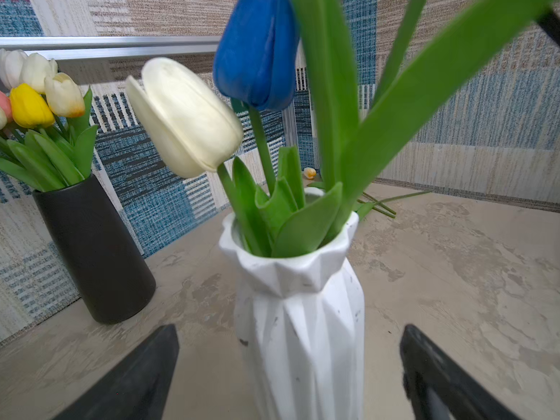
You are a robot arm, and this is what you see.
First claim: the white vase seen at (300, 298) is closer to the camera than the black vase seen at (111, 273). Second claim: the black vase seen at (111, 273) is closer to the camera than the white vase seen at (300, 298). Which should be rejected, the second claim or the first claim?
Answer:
The second claim
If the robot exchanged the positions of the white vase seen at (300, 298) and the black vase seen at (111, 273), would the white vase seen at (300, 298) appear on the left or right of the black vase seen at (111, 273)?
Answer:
Left
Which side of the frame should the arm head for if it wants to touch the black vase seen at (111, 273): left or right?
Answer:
Left
